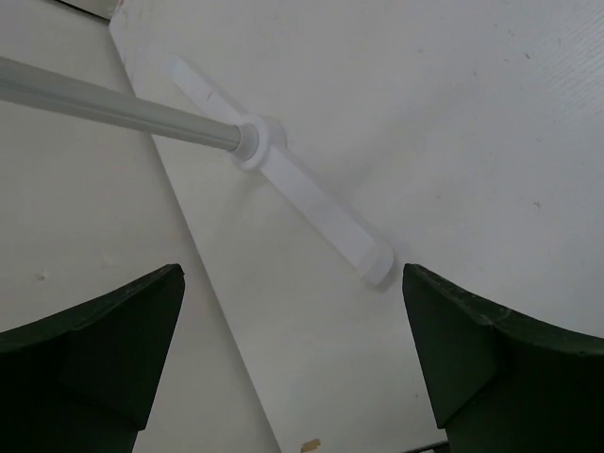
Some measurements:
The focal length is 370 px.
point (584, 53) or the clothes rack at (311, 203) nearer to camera Point (584, 53)
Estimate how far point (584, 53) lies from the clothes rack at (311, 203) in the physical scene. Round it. 0.20 m
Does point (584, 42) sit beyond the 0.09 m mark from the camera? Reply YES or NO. YES
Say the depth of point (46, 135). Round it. 0.41 m
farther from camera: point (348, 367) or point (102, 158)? Point (102, 158)
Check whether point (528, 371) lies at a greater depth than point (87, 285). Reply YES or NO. NO
